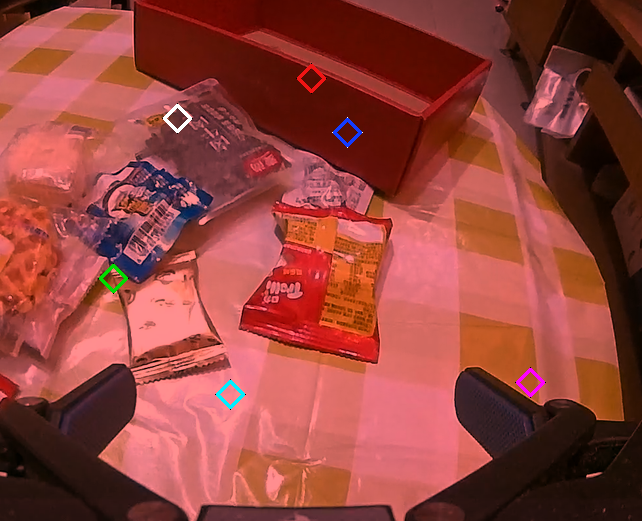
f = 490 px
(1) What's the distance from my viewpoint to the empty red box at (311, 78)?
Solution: 13.0in.
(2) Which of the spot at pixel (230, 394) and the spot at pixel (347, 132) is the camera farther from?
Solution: That would be the spot at pixel (347, 132).
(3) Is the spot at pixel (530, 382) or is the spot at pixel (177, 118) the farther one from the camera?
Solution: The spot at pixel (177, 118) is further away.
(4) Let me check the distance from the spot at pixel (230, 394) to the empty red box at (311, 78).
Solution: 8.7in or so.
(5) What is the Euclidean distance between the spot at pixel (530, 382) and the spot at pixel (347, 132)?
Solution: 8.3in
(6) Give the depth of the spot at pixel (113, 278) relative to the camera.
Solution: Roughly 10.6in.
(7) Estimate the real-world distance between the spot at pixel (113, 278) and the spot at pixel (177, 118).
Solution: Somewhere around 5.3in.
